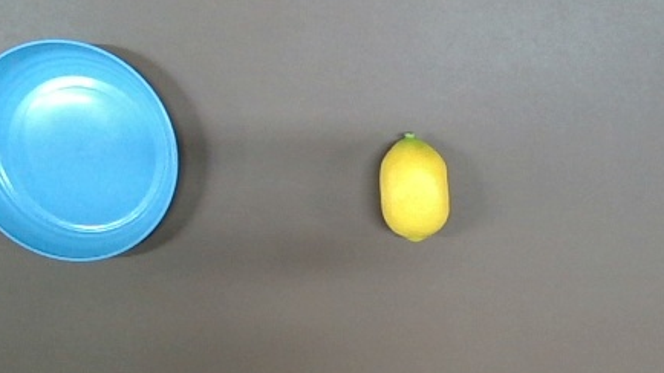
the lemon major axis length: 9.1 cm.
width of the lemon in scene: 5.8 cm.
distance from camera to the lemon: 47.9 cm.
